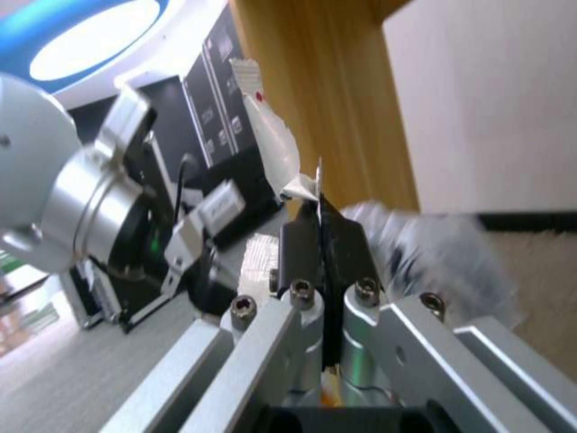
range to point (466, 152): 35.1 in
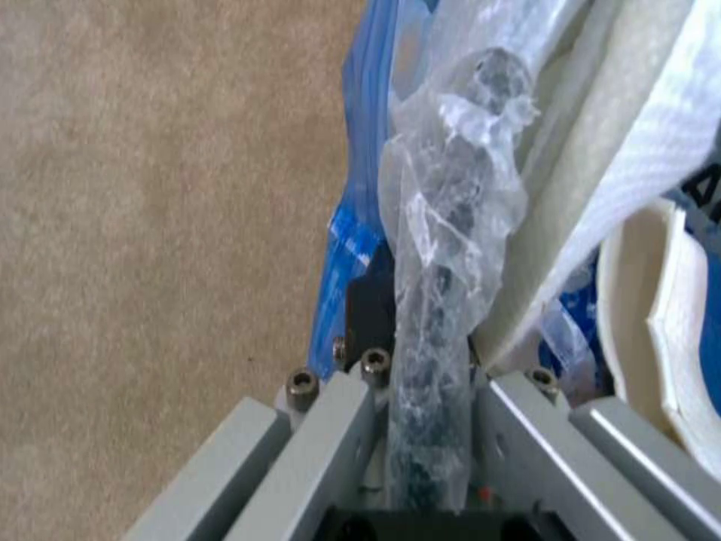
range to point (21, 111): 18.2 in
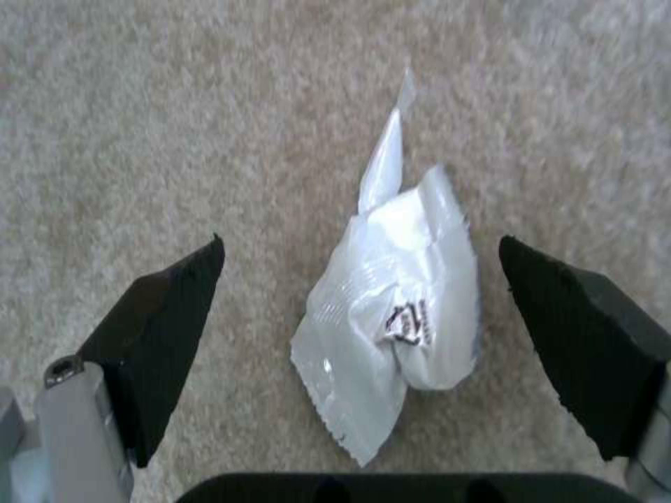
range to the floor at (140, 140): 7.8 in
